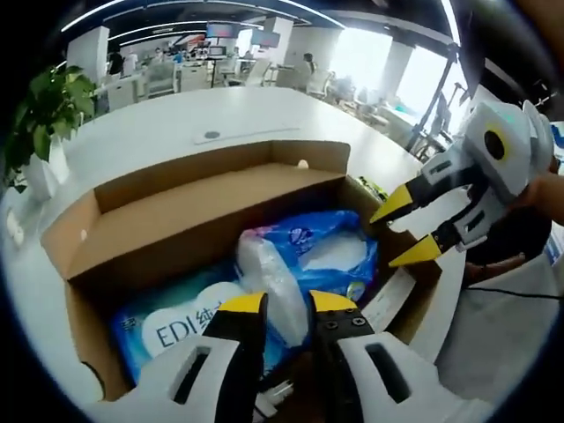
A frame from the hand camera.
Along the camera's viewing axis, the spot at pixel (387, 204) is 15.4 centimetres out.
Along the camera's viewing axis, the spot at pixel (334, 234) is 16.5 centimetres out.
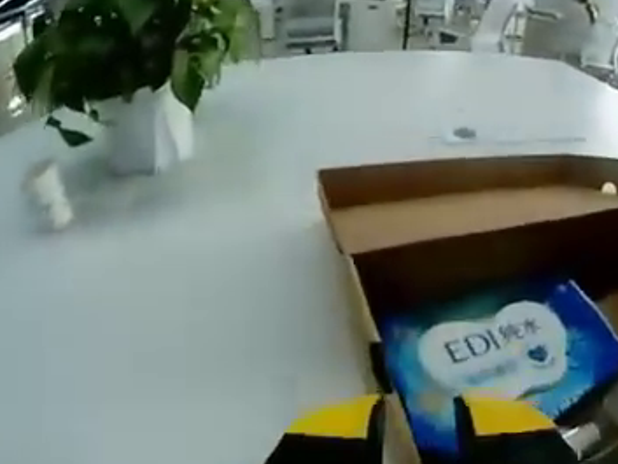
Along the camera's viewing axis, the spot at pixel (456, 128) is 53.3 centimetres out.
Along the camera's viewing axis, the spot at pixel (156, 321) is 30.5 centimetres out.
